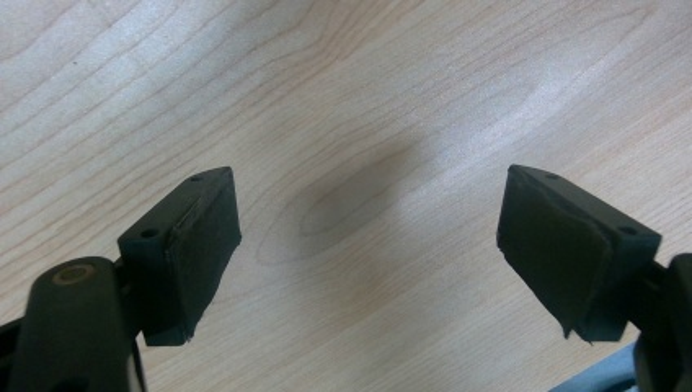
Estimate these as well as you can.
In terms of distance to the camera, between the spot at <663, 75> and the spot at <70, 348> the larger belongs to the spot at <663, 75>.
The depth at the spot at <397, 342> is 156 mm.
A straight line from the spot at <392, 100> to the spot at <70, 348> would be 115 mm long.
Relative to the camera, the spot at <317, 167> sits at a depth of 137 mm.
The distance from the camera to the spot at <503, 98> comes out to 134 mm.
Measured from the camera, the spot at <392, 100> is 132 mm away.
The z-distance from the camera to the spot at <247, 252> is 144 mm.
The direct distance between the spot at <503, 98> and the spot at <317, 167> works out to 75 mm.
